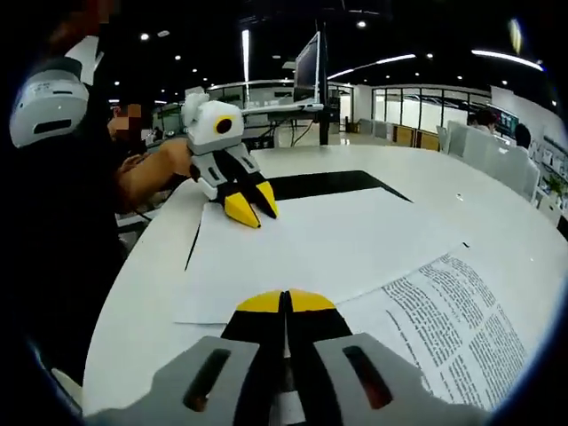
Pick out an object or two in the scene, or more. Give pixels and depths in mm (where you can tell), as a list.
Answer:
- blank sheet (311, 244): 182 mm
- monitor (309, 67): 470 mm
- person (53, 204)

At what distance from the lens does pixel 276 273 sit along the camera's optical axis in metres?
0.15

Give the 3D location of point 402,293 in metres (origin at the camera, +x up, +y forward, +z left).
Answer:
(-0.062, 0.108, -0.087)

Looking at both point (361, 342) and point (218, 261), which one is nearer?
point (361, 342)

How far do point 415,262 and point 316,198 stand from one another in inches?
6.76

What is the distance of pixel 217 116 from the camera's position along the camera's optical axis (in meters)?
0.20

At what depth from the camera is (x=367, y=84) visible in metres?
5.00

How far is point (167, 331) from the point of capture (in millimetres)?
96

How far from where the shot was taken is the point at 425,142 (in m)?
3.94

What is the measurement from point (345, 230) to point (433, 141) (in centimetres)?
566.7

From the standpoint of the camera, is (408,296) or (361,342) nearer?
(361,342)

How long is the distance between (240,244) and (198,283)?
0.06m

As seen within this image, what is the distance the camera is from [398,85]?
4.35m

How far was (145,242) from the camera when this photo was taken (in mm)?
192

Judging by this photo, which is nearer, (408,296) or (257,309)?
(257,309)

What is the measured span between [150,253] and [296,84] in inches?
31.18

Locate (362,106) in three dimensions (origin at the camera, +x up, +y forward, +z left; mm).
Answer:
(3652, 5414, -2726)

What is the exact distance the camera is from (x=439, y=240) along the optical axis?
0.521 feet
